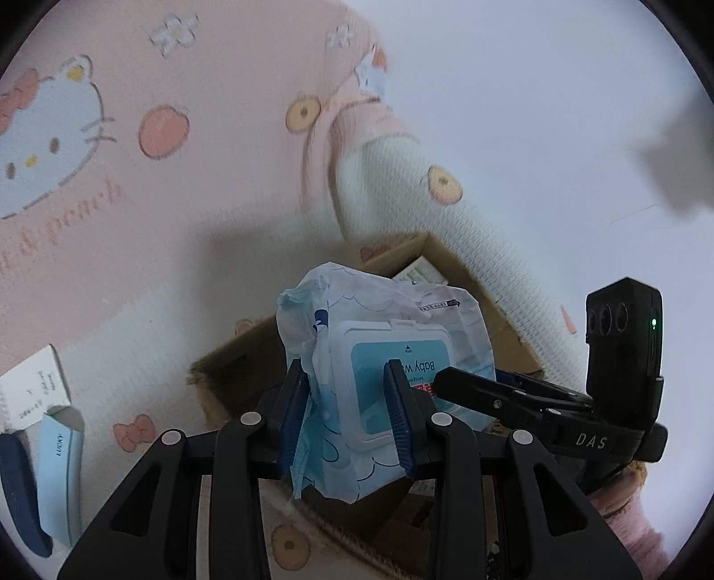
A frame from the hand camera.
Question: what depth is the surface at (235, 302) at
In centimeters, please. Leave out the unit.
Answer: 34.5

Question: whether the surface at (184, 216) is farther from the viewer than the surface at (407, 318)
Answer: Yes.

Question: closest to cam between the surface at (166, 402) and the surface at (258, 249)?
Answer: surface at (166, 402)

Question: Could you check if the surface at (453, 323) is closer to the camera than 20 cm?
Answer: Yes.

